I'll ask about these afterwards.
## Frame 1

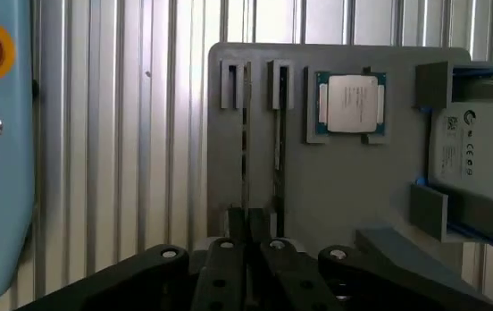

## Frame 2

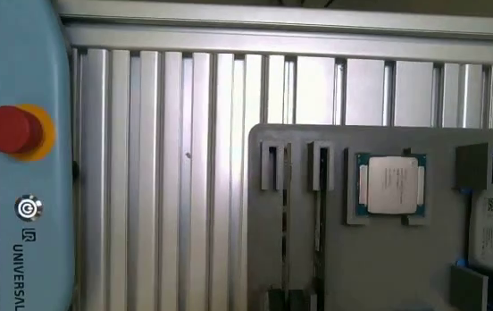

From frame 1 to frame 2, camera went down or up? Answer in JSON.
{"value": "up"}

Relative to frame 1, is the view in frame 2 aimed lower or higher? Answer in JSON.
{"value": "higher"}

